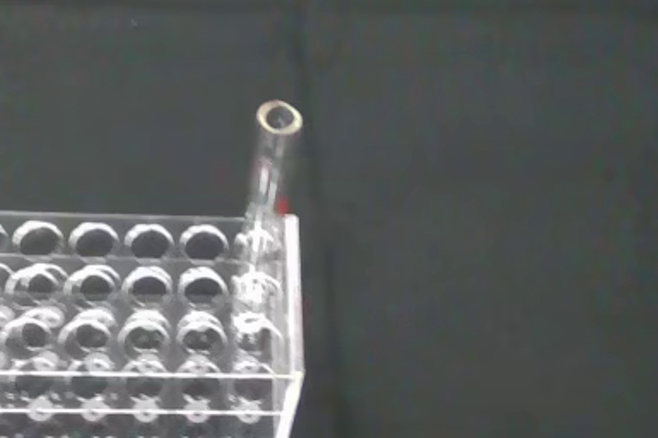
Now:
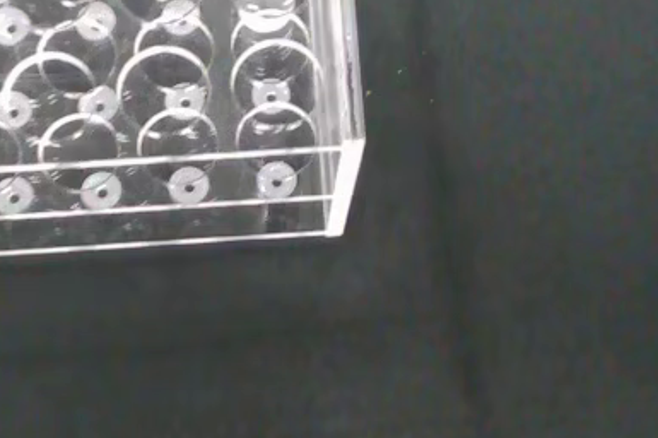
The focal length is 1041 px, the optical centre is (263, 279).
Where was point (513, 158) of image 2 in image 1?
[386, 415]
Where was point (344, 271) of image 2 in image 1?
out of view
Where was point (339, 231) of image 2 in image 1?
out of view
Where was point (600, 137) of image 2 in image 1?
[436, 409]
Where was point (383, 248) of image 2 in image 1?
out of view
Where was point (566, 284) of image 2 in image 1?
out of view
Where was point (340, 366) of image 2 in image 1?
out of view
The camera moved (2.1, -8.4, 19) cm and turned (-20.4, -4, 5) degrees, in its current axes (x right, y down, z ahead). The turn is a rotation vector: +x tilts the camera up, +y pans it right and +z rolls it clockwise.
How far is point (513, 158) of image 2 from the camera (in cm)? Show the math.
Match in image 1: (386, 415)
Lens distortion: small
With the camera's turn undone = (386, 415) rotated by (20.4, 4, -5) degrees = (459, 24)
Disparity in y = 24 − 158 = -134 px
Pixels from centre = 24 − 279 = -255 px
Depth = (focal length × move down − pixels from centre × move ahead) ÷ disparity = (1041 × (-8.4) − (-255) × 19) ÷ (-134) = (-8744.4 − (-4845)) ÷ (-134) = -3899.4 ÷ (-134) = 29.1 cm
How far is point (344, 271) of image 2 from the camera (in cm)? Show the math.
Match in image 1: out of view, so can't triangulate
Depth ≈ 28.5 cm
